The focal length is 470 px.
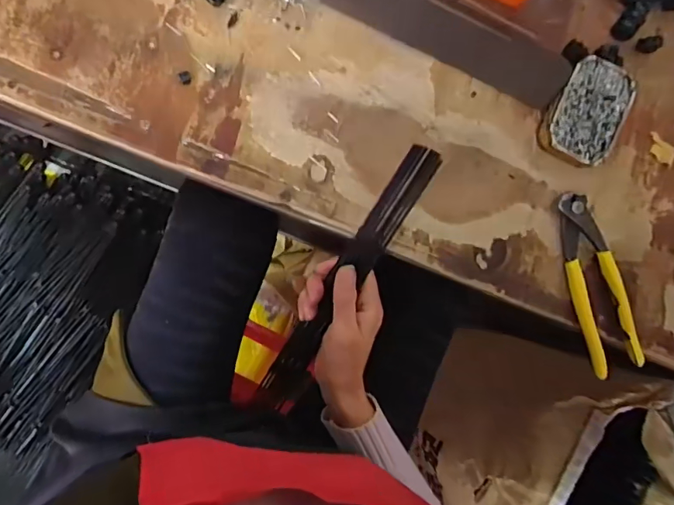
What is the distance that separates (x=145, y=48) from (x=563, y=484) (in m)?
0.648

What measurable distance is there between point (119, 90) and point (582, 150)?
1.286ft

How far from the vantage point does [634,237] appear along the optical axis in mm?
452

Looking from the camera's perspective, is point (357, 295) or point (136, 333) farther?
point (136, 333)

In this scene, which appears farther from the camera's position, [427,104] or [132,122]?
[427,104]

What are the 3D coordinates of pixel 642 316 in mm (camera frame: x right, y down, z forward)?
(281, 59, 451)

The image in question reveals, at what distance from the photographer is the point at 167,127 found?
37.7cm

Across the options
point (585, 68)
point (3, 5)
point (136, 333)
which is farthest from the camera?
point (136, 333)

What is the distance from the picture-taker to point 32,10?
35.5cm

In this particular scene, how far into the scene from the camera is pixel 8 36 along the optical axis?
353 mm

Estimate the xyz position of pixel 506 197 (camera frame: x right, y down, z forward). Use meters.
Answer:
(0.151, -0.050, 0.431)

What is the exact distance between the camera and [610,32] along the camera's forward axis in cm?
42.9

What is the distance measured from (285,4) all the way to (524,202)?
270 millimetres

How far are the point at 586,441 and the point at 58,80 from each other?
70.1 cm

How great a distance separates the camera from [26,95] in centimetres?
35.7

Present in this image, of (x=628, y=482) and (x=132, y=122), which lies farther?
(x=628, y=482)

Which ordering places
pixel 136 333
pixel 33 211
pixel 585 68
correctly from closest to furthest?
pixel 585 68 < pixel 136 333 < pixel 33 211

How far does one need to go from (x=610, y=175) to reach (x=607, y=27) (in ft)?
0.427

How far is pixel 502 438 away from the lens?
0.666 meters

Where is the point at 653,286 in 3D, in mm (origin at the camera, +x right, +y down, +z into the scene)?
(290, 32, 451)

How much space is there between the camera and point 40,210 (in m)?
0.930

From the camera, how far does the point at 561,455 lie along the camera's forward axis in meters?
0.598

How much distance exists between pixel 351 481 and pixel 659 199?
0.373 m
